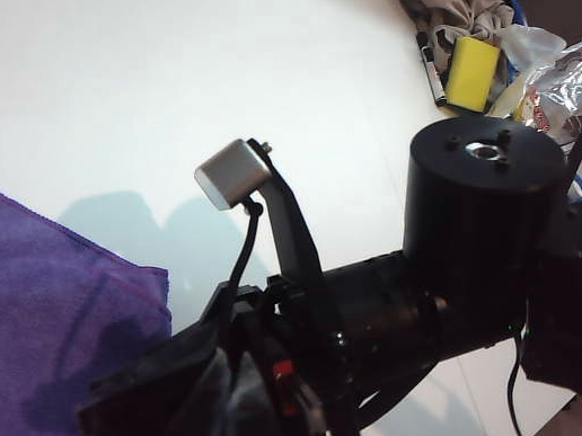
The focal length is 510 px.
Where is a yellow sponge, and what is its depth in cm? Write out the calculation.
Position in the image: (474, 61)
Endpoints: (464, 107), (478, 41)
Size in pixels = √((478 - 464)² + (107 - 41)²) = 67 px
Real size ≈ 10.4 cm
Distance from the camera = focal length × real size / size in pixels = 510 × 10.4 / 67 = 79.2 cm
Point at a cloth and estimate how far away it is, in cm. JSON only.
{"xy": [447, 8], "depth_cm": 83.0}
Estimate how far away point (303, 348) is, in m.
0.216
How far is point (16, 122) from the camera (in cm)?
31.1
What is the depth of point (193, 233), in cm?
37.0
